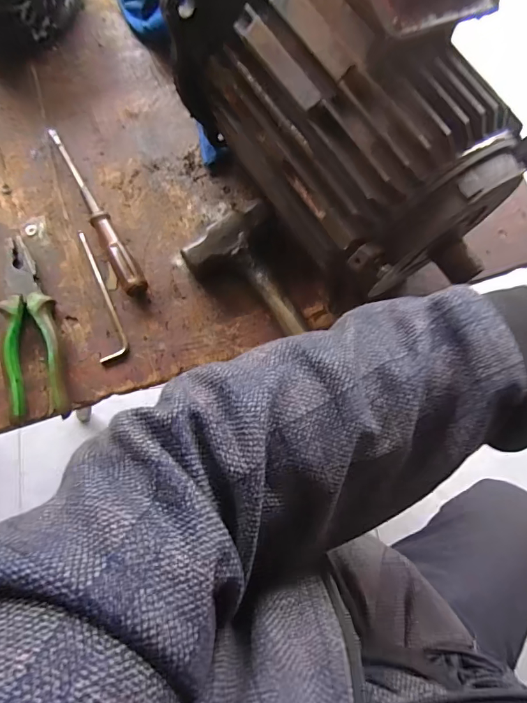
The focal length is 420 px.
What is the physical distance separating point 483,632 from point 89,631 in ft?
1.676

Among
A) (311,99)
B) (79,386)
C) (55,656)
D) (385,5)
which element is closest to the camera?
(55,656)

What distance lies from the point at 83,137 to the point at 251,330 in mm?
306

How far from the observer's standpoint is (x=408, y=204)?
29.0cm

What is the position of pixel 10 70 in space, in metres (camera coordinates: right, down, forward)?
(-0.308, -0.342, 0.506)

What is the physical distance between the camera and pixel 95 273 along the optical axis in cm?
45.0

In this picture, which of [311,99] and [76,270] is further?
[76,270]

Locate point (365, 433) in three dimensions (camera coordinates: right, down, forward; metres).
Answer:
(0.050, 0.041, 0.206)

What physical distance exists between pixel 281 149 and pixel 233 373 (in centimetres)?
20.7

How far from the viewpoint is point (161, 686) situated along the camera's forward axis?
142 mm

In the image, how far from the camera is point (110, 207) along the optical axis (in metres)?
0.468

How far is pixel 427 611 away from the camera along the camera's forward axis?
315 mm

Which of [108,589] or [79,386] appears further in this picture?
[79,386]

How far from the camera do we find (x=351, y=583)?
0.309m

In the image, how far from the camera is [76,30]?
52.7cm

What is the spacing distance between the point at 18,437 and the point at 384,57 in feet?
3.691

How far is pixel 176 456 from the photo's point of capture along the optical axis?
0.183 meters

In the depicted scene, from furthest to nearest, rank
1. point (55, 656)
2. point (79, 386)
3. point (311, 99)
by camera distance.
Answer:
point (79, 386) > point (311, 99) > point (55, 656)

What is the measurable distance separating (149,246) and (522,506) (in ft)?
2.109

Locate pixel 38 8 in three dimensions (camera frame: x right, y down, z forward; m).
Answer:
(-0.256, -0.390, 0.473)

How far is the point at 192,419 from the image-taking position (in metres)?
0.192

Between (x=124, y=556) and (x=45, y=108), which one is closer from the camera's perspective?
(x=124, y=556)

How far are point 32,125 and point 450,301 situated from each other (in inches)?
20.20
